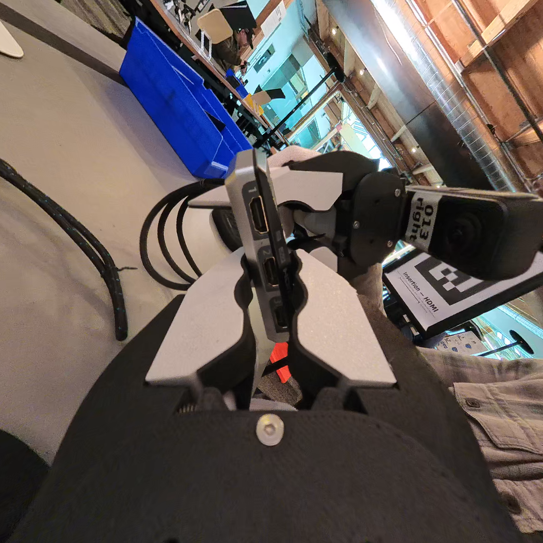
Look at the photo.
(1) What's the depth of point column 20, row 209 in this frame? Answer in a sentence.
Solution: Its depth is about 187 millimeters.
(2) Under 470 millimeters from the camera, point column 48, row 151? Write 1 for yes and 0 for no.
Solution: 1
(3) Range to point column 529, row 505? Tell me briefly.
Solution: Maybe 182 millimeters.
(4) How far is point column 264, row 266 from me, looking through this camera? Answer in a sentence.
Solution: The camera is 102 millimeters from point column 264, row 266.
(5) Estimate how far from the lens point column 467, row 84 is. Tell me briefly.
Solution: Depth: 3086 millimeters.
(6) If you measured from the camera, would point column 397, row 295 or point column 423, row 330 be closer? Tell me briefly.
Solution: Closer: point column 423, row 330
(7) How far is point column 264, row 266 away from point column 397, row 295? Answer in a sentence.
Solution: They're about 651 millimeters apart.
